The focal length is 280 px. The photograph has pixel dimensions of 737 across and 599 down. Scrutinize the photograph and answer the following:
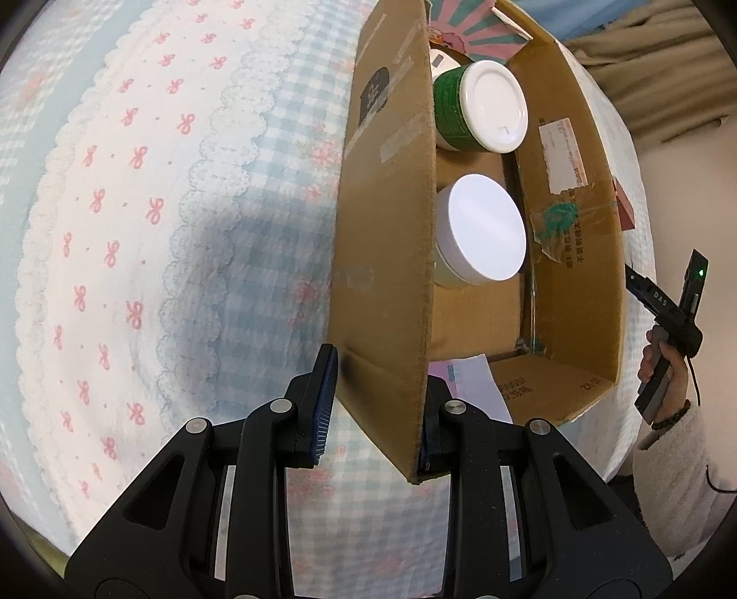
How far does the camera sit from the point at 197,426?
0.217 feet

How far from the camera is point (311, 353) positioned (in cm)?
14.4

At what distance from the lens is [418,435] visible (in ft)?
0.23

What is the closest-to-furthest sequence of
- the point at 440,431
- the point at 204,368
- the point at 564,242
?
the point at 440,431 < the point at 204,368 < the point at 564,242

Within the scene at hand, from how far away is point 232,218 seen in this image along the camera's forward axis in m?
0.14

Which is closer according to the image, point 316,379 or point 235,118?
point 316,379

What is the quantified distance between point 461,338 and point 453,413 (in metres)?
0.11

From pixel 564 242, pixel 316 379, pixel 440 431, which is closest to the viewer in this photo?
pixel 440 431

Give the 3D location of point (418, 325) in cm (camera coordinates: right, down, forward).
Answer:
(1.3, 0.9, 7.5)

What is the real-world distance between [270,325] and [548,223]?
20.6cm

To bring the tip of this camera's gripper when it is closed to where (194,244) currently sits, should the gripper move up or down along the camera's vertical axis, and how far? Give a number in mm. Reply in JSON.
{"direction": "up", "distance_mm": 60}

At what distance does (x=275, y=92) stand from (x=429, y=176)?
0.492 ft

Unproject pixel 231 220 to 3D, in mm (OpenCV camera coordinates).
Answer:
(-74, -39, 136)

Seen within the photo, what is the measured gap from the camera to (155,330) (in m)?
0.12

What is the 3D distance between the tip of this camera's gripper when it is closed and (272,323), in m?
0.05

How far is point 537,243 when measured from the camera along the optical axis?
0.19 meters

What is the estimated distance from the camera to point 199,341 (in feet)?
0.41

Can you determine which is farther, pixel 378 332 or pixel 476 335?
pixel 476 335

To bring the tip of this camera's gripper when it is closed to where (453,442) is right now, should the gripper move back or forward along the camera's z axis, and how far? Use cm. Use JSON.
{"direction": "back", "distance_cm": 6.1}

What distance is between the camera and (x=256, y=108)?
142 mm

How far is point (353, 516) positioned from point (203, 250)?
0.615 feet

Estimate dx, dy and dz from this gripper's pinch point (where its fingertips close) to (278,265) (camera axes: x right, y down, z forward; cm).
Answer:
(-4.6, -4.9, 1.1)

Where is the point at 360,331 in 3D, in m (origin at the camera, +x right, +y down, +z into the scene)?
(-0.003, 0.015, 0.110)

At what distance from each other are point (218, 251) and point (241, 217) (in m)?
0.02

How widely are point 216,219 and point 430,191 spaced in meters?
0.12

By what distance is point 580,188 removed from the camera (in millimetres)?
153
